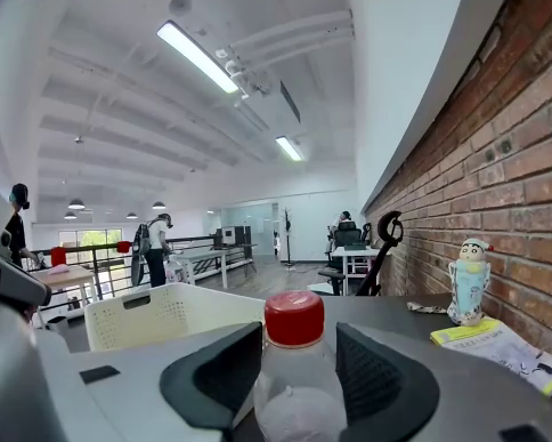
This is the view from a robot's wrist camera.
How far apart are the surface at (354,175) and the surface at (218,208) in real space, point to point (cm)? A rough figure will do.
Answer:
471 cm
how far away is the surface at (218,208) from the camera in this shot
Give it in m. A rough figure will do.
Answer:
6.26 m
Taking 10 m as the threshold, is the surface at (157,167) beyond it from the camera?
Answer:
No
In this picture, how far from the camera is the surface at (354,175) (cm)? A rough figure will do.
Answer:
461 cm
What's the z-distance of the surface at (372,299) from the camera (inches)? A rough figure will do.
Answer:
20 in
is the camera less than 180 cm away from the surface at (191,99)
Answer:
No
